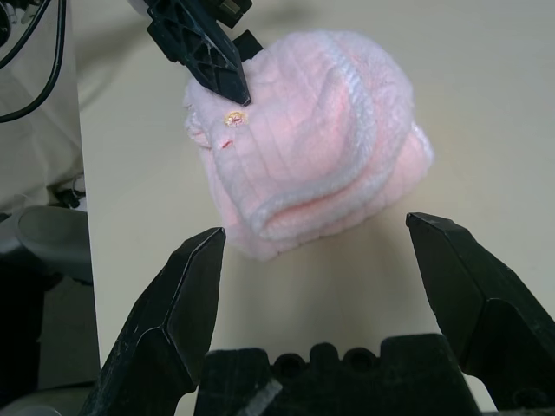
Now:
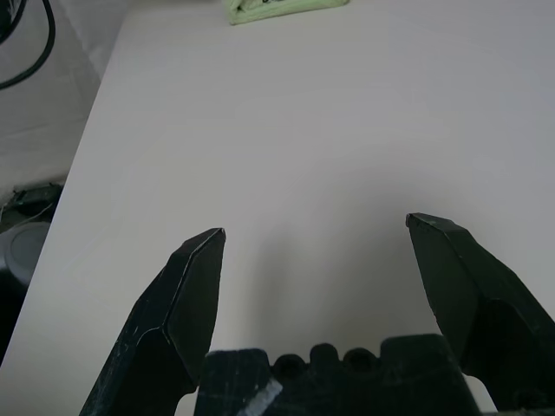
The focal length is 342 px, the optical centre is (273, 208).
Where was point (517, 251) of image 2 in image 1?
[451, 98]
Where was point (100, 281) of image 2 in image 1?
[161, 175]
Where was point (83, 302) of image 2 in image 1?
[155, 190]
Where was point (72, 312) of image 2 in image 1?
[149, 198]
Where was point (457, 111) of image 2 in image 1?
[390, 21]
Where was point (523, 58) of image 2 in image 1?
out of view
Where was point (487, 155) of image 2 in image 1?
[418, 46]
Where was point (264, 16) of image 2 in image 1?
out of view
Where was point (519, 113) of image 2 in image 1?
[433, 16]
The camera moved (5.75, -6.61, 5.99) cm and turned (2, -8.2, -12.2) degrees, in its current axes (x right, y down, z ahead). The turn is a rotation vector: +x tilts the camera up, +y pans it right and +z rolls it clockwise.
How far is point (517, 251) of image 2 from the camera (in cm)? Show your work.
Match in image 1: (451, 98)
Lens distortion: small
Corrected for the turn = (451, 98) rotated by (-2, 8.2, 12.2) degrees = (537, 150)
Parallax in y = 150 − 251 = -101 px
Pixels from centre = 150 − 208 = -58 px
Depth = (focal length × move down − pixels from centre × move ahead) ÷ parallax = (342 × (-6.61) − (-58) × 5.99) ÷ (-101) = (-2260.62 − (-347.42)) ÷ (-101) = -1913.2 ÷ (-101) = 18.9 cm
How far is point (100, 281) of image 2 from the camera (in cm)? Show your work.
Match in image 1: (161, 175)
Lens distortion: small
Corrected for the turn = (161, 175) rotated by (-2, 8.2, 12.2) degrees = (221, 171)
Parallax in x = 221 − 100 = 121 px
Pixels from centre = 221 − 273 = -52 px
Depth = (focal length × move right − pixels from centre × move ahead) ÷ parallax = (342 × 5.75 − (-52) × 5.99) ÷ 121 = (1966.5 − (-311.48)) ÷ 121 = 2277.98 ÷ 121 = 18.8 cm
